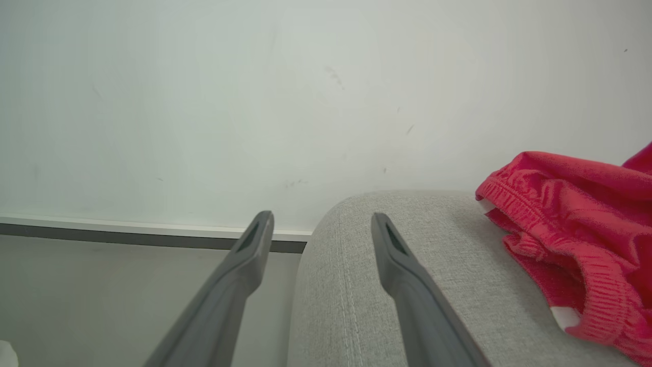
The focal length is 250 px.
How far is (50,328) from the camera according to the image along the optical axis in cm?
42.5

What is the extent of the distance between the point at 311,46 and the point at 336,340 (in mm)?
426

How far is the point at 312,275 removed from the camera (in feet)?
0.780

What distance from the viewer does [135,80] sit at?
424mm

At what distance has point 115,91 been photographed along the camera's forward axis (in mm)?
432

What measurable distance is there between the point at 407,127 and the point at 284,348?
0.478m

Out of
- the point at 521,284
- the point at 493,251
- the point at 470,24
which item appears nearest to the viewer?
the point at 521,284

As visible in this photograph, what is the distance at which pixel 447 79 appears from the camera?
1.439 ft

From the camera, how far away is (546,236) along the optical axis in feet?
0.514

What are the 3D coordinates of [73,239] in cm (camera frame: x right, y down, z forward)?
(-63.2, 9.3, 60.0)

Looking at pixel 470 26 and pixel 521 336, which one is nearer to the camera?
pixel 521 336

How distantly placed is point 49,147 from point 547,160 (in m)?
0.789

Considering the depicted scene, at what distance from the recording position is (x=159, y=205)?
1.857 feet

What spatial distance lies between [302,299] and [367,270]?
0.256 ft

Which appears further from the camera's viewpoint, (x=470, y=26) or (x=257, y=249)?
(x=470, y=26)

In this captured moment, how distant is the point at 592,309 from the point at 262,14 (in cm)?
49.5

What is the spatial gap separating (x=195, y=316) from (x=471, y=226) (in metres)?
0.232

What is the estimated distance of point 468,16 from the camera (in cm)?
38.6

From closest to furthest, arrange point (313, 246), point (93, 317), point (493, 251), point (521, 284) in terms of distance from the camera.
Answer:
point (521, 284)
point (493, 251)
point (313, 246)
point (93, 317)

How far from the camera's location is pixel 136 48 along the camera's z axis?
39.8 cm

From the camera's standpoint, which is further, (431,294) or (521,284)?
(521,284)

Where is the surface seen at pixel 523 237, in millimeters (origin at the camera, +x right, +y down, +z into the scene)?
(136, 24, 166)

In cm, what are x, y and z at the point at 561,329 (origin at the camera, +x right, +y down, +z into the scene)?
(14.1, 7.6, 13.9)
